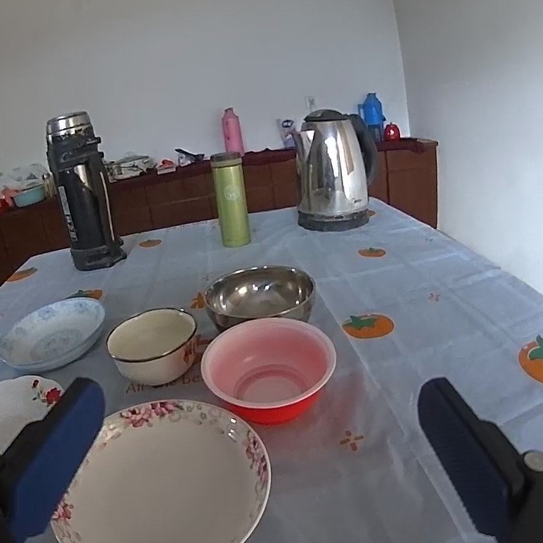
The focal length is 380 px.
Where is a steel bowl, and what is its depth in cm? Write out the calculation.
Pixel: (261, 292)
Edges: (205, 303), (314, 290)
Apparent span = √((314 - 205)² + (303 - 290)²) = 110 px
Real span ≈ 12.8 cm
Depth = focal length × real span / apparent span = 380 × 12.8 / 110 = 44.2 cm
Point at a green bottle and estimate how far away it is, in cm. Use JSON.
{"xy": [227, 167], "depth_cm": 70.5}
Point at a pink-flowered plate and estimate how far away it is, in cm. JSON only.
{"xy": [169, 490], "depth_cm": 25.7}
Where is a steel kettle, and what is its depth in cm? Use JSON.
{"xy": [337, 150], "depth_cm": 73.7}
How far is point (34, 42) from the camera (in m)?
2.20
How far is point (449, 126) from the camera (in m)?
2.18
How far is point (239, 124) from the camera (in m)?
2.64
